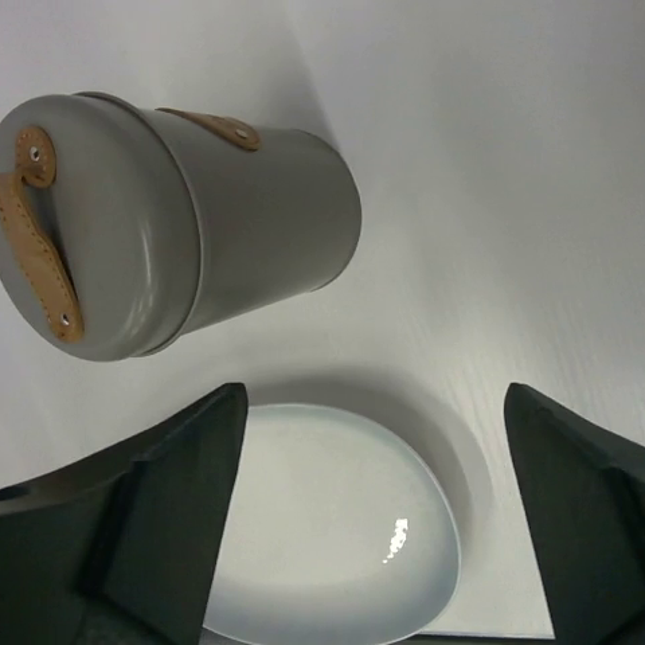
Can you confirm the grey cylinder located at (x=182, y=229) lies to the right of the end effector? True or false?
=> false
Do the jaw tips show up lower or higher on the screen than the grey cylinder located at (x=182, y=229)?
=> The jaw tips are lower in the picture.
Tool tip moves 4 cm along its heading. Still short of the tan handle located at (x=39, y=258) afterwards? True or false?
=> true
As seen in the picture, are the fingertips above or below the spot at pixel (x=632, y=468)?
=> The fingertips appear above the spot at pixel (x=632, y=468) in the picture.
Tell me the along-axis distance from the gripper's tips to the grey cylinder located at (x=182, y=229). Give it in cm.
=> About 7.4 cm, forward only.
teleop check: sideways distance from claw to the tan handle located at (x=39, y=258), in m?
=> Just about 0.128 m to the left.
